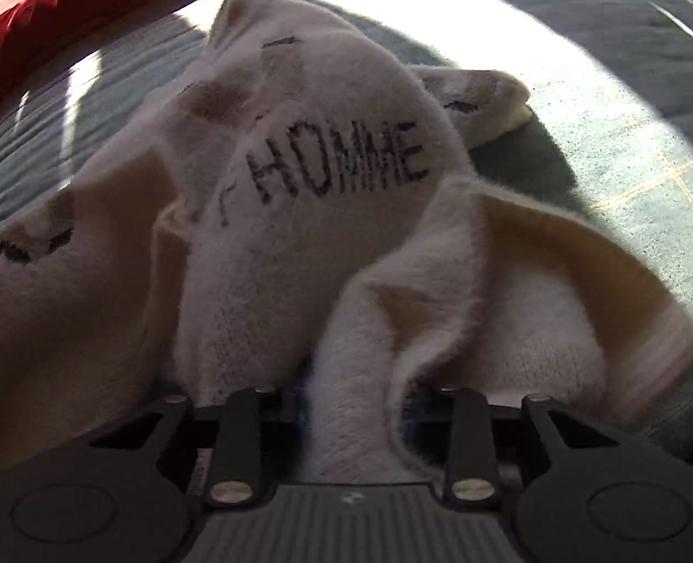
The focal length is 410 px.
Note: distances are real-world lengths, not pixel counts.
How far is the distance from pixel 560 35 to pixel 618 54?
0.062m

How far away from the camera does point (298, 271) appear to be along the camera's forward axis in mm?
147

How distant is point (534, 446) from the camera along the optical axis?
77 mm

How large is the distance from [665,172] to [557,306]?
205mm

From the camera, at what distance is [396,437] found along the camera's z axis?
0.105 meters

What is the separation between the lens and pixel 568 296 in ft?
0.497

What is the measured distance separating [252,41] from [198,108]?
0.070 m

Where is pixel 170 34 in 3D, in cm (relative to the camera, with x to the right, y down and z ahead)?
(-24.0, -33.3, 44.7)

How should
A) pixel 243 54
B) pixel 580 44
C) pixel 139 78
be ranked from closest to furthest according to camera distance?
pixel 243 54
pixel 580 44
pixel 139 78

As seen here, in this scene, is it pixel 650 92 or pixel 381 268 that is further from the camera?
pixel 650 92

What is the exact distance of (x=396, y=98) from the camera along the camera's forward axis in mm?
191

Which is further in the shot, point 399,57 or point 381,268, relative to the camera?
point 399,57

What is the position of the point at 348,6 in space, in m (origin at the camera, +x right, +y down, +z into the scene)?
(0.002, -0.306, 0.385)

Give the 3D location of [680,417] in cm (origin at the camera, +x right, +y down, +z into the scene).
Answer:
(19.9, 8.3, 17.6)

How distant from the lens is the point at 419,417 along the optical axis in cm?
10.3

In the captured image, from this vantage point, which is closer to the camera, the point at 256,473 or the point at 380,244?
the point at 256,473

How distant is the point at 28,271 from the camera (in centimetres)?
17.0

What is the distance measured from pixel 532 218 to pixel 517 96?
138 millimetres

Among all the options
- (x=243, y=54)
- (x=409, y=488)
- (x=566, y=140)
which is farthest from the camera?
(x=566, y=140)

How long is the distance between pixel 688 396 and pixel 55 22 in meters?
0.965

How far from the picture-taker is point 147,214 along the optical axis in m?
0.205

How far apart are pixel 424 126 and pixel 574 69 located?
22.3 cm

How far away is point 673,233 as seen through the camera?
0.713ft
